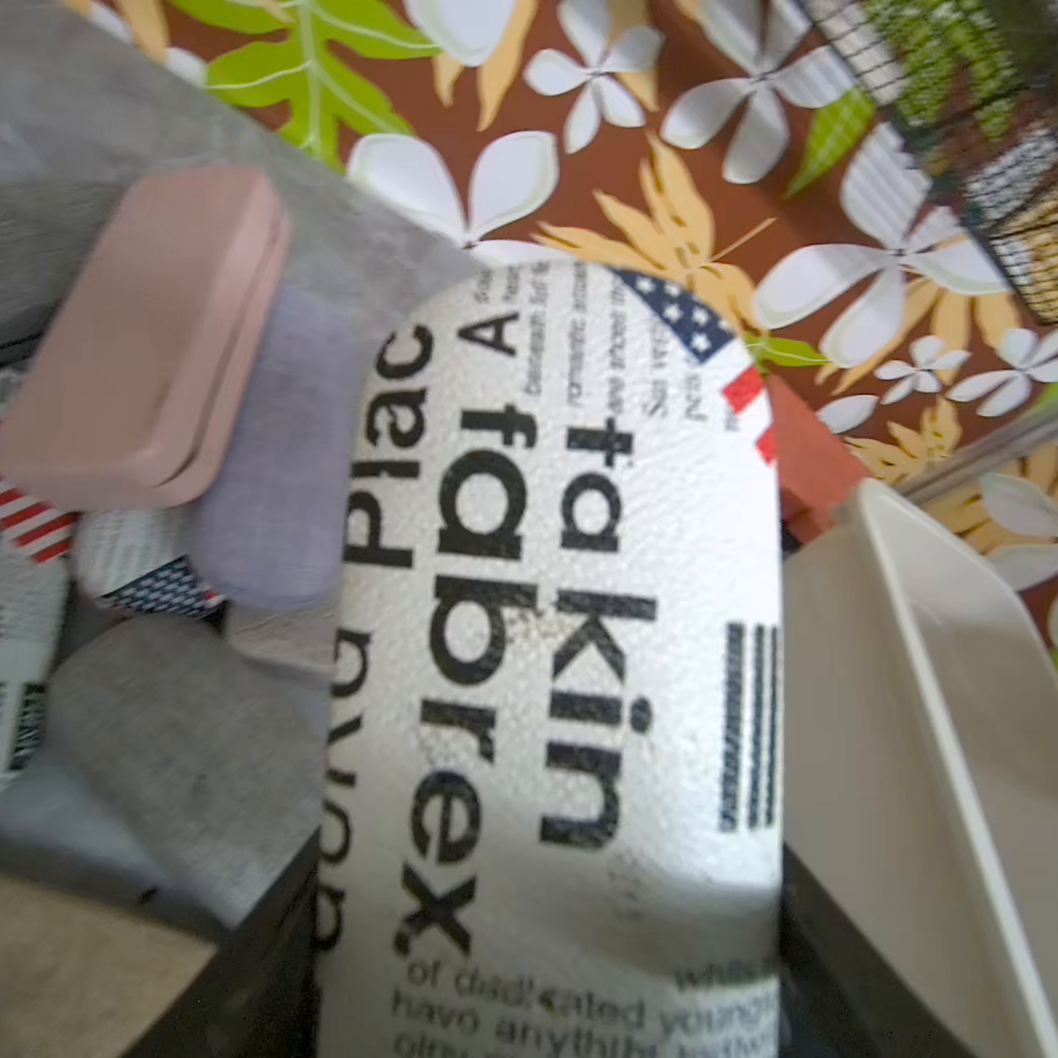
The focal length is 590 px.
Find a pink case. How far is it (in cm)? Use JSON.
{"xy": [118, 424], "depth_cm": 20.9}
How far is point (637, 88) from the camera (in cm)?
45.6
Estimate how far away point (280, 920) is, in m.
0.07
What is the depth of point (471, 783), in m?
0.07
